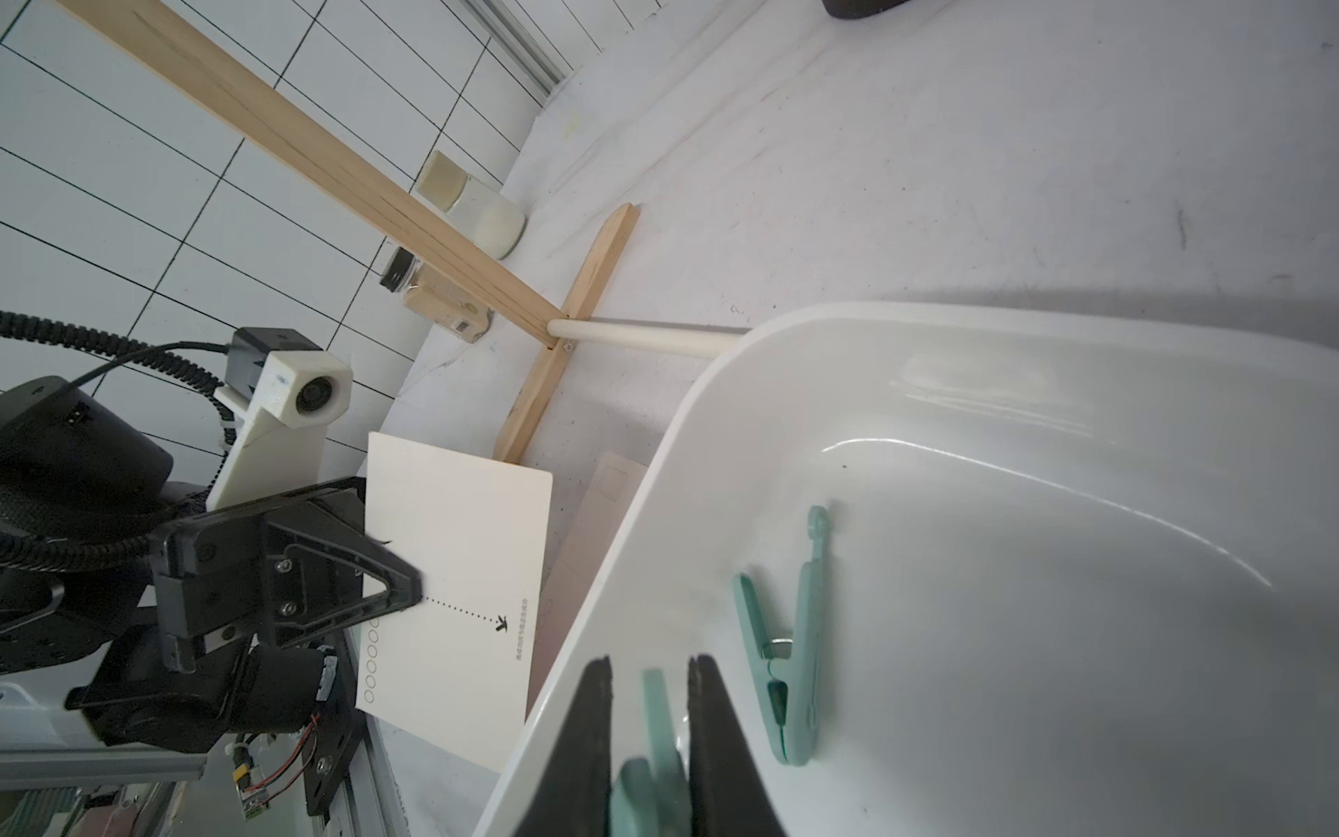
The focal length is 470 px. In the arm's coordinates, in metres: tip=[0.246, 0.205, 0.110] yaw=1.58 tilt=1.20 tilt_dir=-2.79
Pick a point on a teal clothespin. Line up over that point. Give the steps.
Teal clothespin: pixel (783, 660)
Spot straight below the gripper: (832, 718)
Offset right in the picture ≈ -0.010 m
Offset up in the picture ≈ 0.015 m
Picture right, in the arm's axes = (cos(yaw), sin(yaw)) = (cos(1.58), sin(1.58)) = (-0.009, 1.000)
Picture up, in the arm's axes = (-sin(yaw), cos(yaw)) = (-1.000, -0.009)
Move = offset right × picture right + offset up × picture up = -0.010 × (-0.009, 1.000) + 0.015 × (-1.000, -0.009) = (-0.015, -0.010) m
New position = tip + move = (0.246, 0.205) + (-0.015, -0.010) = (0.231, 0.195) m
Length of the move = √((-0.015)² + (-0.010)²) = 0.018 m
Lined up already (within 0.02 m)? 0.018 < 0.02, so yes
